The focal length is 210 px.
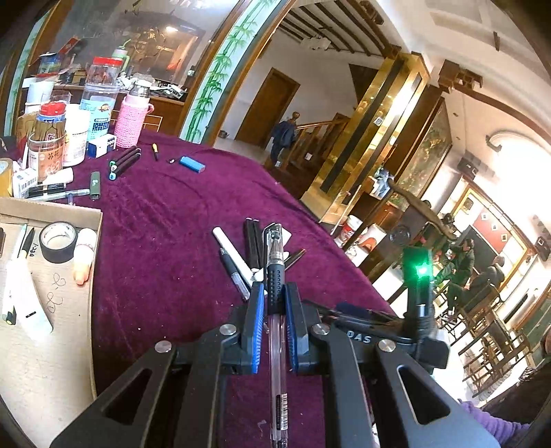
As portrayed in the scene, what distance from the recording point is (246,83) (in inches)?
151.22

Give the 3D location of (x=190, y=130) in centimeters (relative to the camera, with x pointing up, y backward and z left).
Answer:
(69.8, -126.6, 57.6)

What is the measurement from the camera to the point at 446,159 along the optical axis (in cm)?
331.3

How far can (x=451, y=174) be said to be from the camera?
11.001 feet

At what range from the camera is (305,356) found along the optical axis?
0.218 feet

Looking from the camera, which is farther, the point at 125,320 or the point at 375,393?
the point at 125,320

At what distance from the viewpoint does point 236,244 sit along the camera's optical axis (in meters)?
0.35

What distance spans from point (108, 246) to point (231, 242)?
20.0cm

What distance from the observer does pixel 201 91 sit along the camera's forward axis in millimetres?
1105

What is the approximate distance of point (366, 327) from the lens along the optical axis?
0.15 meters

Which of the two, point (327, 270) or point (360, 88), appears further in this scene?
point (360, 88)

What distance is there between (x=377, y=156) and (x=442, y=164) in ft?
9.54

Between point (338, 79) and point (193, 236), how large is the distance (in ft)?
18.15

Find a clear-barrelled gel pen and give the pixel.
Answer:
[276,276]

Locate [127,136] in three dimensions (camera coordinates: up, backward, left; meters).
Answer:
(0.243, -0.404, 0.373)

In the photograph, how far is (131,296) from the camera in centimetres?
18.0

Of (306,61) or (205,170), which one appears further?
(306,61)

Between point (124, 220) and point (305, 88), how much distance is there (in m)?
5.45
